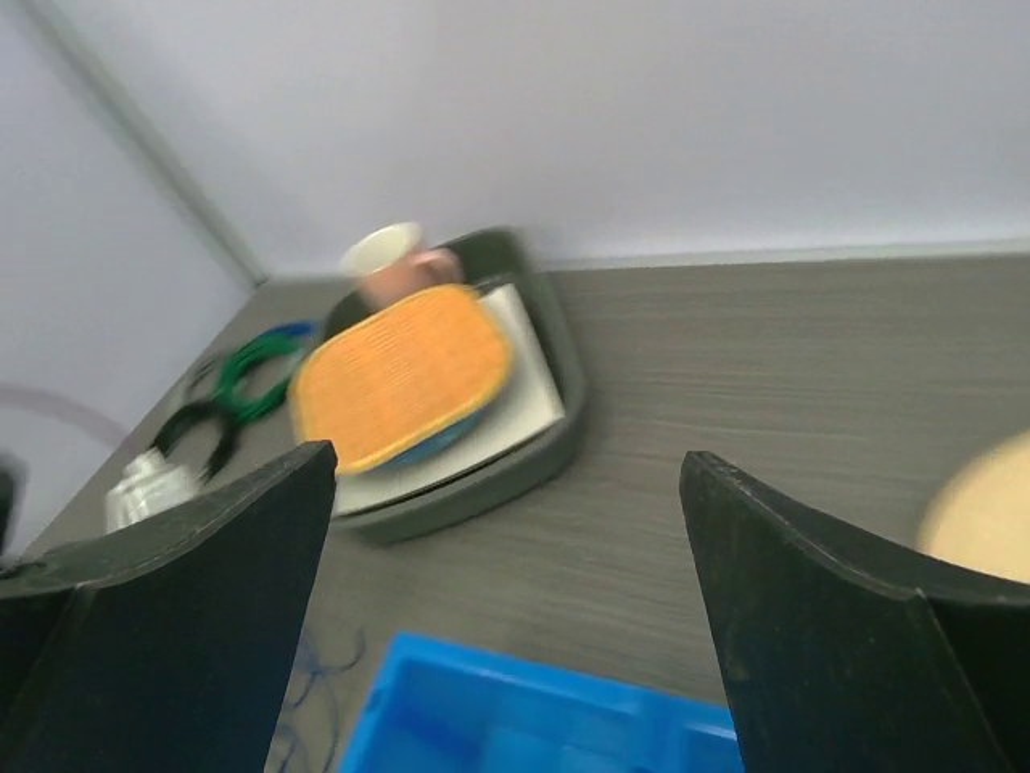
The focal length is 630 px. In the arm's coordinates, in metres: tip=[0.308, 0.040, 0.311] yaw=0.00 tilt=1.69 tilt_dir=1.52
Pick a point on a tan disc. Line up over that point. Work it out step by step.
Tan disc: pixel (977, 519)
Where the gripper would land: (662, 723)
Gap right in the image ≈ 0.186 m
Gap up in the image ≈ 0.114 m
Image right, in the arm's axes = (cos(yaw), sin(yaw)) = (cos(0.00), sin(0.00)) = (1.000, 0.000)
Image up, in the arm's axes = (-sin(yaw), cos(yaw)) = (0.000, 1.000)
Move = gap right * image right + gap up * image up = 0.186 * (1.000, 0.000) + 0.114 * (0.000, 1.000) = (0.186, 0.114) m
Goal = tip + move = (0.308, 0.040) + (0.186, 0.114) = (0.494, 0.154) m
Length of the move = sqrt(0.186^2 + 0.114^2) = 0.218 m
Lined up to begin with (within 0.02 m)? 0.218 >= 0.02, so no
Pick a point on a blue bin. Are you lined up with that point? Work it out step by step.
Blue bin: pixel (448, 709)
Where the gripper would land: (662, 723)
Gap right in the image ≈ -0.134 m
Gap up in the image ≈ 0.044 m
Image right, in the arm's axes = (cos(yaw), sin(yaw)) = (cos(0.00), sin(0.00)) = (1.000, 0.000)
Image up, in the arm's axes = (-sin(yaw), cos(yaw)) = (0.000, 1.000)
Move = gap right * image right + gap up * image up = -0.134 * (1.000, 0.000) + 0.044 * (0.000, 1.000) = (-0.134, 0.044) m
Goal = tip + move = (0.308, 0.040) + (-0.134, 0.044) = (0.174, 0.084) m
Length of the move = sqrt((-0.134)^2 + 0.044^2) = 0.141 m
Lined up (within 0.02 m)? 0.141 >= 0.02, so no
